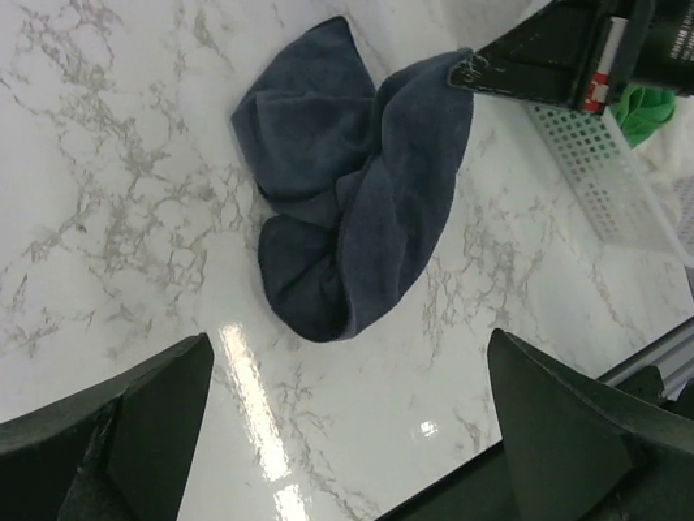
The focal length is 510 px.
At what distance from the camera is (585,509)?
8.6 centimetres

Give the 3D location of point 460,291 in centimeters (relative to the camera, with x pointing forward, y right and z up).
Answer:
(50.8, 11.3, -3.1)

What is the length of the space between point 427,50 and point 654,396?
50.0 cm

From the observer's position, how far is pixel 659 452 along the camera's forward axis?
6.7 cm

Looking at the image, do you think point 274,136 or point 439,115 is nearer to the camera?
point 439,115

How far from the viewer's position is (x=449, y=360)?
0.490 metres

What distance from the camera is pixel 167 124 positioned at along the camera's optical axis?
39.3cm

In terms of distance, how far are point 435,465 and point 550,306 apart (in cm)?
22.6

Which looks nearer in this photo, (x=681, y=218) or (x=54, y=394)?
(x=54, y=394)

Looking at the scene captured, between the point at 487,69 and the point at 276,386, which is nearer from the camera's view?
the point at 487,69

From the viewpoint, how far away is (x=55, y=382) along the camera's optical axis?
0.332m

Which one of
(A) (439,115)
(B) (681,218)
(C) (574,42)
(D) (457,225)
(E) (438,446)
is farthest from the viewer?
(B) (681,218)

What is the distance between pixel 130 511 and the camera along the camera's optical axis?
0.095m

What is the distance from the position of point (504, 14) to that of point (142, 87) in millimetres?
424

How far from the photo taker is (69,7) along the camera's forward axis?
371 millimetres

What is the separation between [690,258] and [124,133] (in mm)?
556

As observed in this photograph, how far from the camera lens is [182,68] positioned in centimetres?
40.5

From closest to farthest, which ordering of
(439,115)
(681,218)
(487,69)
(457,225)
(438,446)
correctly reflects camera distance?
(487,69), (439,115), (438,446), (457,225), (681,218)

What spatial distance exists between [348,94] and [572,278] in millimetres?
345

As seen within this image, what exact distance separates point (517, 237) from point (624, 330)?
20.8cm

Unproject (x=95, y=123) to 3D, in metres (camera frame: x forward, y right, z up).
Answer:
(0.368, -0.179, 0.098)

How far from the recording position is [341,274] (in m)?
0.384

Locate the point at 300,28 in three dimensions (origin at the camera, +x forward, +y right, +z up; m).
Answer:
(0.461, -0.042, 0.206)
